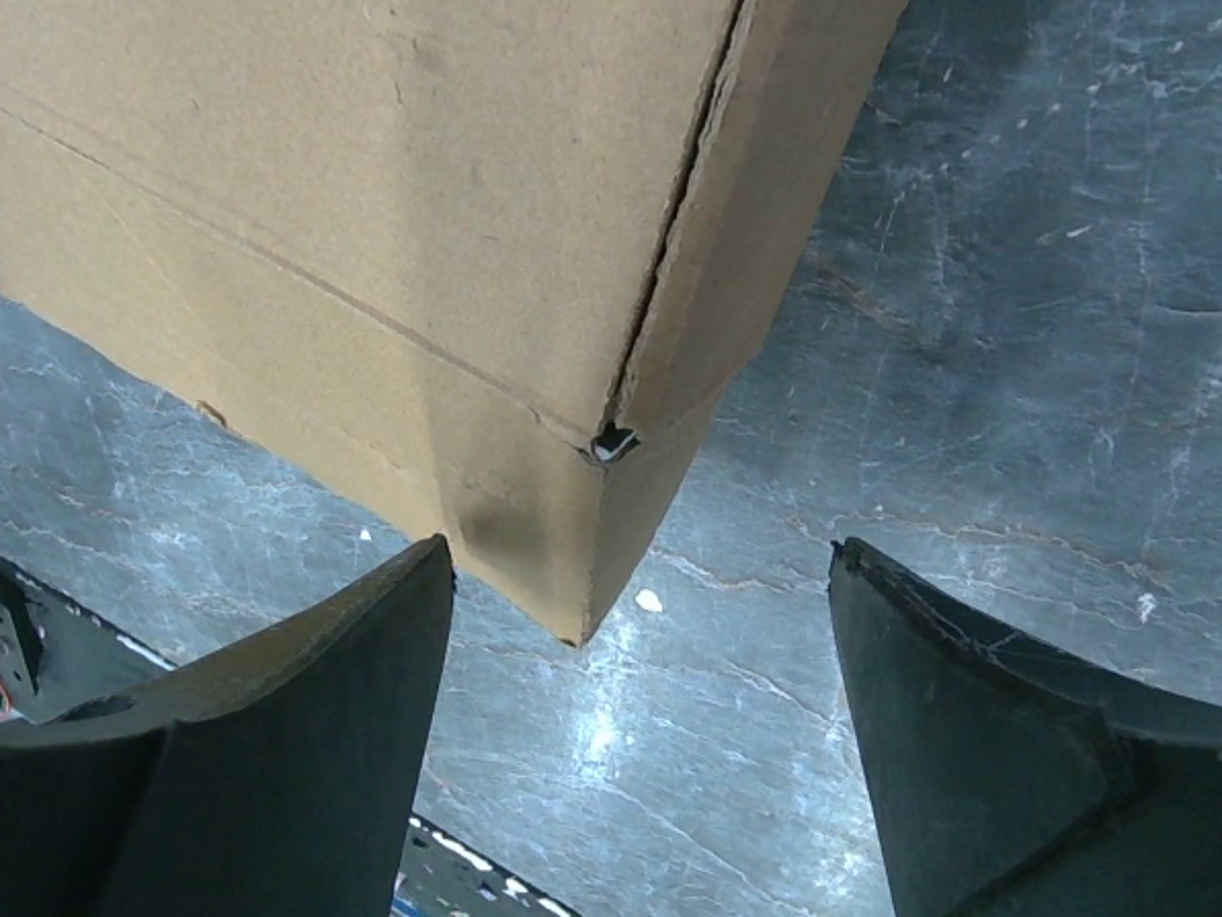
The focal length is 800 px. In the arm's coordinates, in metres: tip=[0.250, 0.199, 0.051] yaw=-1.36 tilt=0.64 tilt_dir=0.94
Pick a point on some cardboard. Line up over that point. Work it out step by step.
Cardboard: at (435, 228)
Going straight down, the gripper lands at: (637, 558)
Error right in the image ~ -0.018 m
Error up in the image ~ 0.061 m
Image right, in the arm's axes = (cos(yaw), sin(yaw)) = (cos(-1.36), sin(-1.36)) = (0.209, -0.978)
Image up, in the arm's axes = (-sin(yaw), cos(yaw)) = (0.978, 0.209)
Move = error right * image right + error up * image up = -0.018 * (0.209, -0.978) + 0.061 * (0.978, 0.209) = (0.056, 0.030) m
Goal = tip + move = (0.250, 0.199) + (0.056, 0.030) = (0.306, 0.229) m
Length of the move = sqrt(0.056**2 + 0.030**2) = 0.064 m
Lined up before the move (within 0.02 m)? 0.064 >= 0.02, so no
